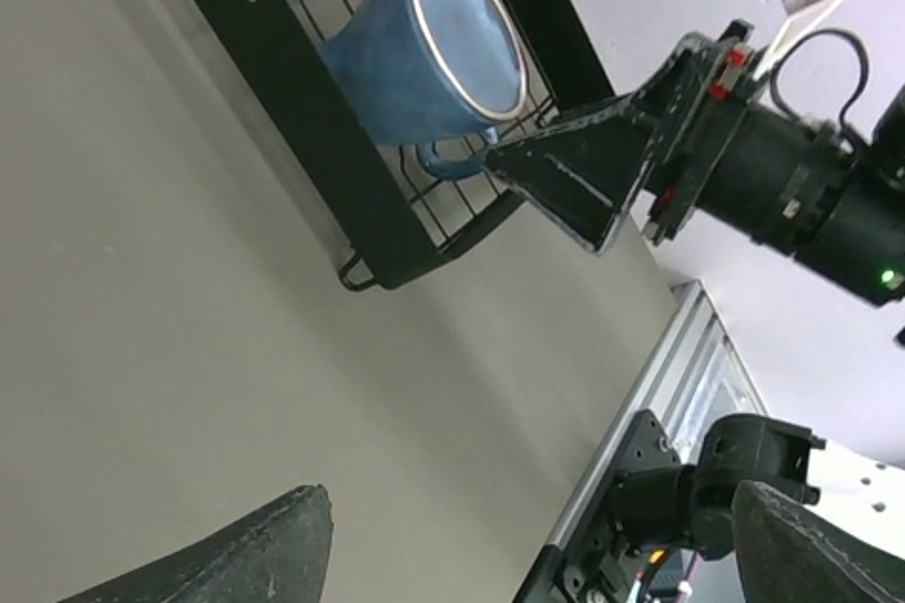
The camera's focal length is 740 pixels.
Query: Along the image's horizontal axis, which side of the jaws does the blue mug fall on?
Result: left
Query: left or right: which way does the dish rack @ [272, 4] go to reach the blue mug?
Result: right
